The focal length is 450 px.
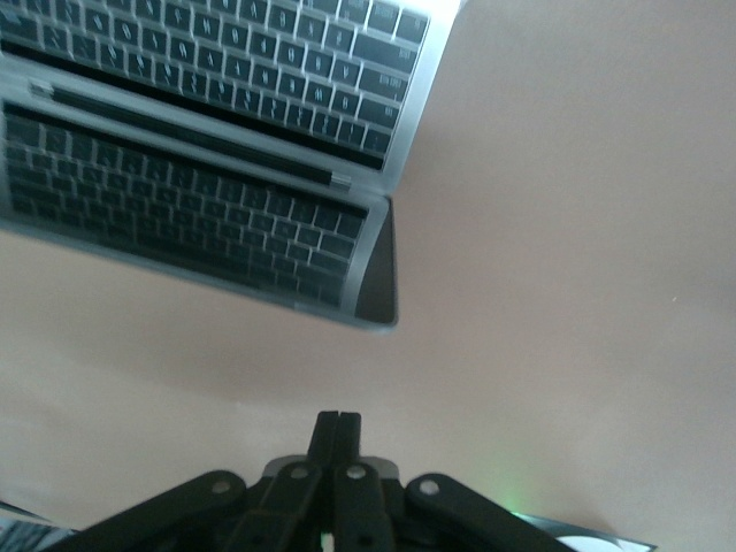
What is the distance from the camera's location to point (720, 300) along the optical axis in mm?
368

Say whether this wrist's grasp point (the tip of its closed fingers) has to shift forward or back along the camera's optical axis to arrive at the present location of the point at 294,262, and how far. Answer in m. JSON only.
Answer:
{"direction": "forward", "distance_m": 0.196}

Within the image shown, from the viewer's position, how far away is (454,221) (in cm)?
34.8

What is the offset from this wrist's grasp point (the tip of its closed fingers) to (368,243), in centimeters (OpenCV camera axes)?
(0.9, -8.7, 18.8)

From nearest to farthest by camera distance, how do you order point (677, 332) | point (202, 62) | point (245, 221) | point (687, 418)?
point (202, 62)
point (245, 221)
point (677, 332)
point (687, 418)

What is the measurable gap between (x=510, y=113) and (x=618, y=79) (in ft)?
0.236

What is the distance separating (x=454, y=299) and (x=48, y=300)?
370 millimetres

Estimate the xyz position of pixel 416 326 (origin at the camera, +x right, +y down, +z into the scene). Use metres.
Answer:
(0.041, 0.043, 0.397)

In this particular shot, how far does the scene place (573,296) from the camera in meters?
0.373

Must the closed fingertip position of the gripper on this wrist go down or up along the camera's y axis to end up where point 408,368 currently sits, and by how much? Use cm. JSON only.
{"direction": "down", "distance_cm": 2.6}

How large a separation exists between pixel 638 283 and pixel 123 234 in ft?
1.385

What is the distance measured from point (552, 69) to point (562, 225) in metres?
0.114

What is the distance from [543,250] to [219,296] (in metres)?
0.277

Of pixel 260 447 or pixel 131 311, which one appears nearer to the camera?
pixel 131 311

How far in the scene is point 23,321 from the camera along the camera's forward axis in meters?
0.421

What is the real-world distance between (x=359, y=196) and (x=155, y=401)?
31.4 centimetres

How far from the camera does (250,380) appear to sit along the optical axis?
17.24 inches

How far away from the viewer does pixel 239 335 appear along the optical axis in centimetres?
41.3

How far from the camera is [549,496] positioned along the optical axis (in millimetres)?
497

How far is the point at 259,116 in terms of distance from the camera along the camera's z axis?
12.26 inches

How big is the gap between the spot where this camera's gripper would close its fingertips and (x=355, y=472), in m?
0.049

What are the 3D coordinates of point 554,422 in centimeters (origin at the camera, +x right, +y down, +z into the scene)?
(18.4, 14.5, 44.3)

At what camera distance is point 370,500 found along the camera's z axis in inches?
4.06

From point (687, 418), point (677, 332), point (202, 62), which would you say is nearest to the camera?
point (202, 62)

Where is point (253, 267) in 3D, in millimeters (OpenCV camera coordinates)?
(-96, -8, 363)

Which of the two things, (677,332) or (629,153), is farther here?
(677,332)

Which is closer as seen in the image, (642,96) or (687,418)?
(642,96)
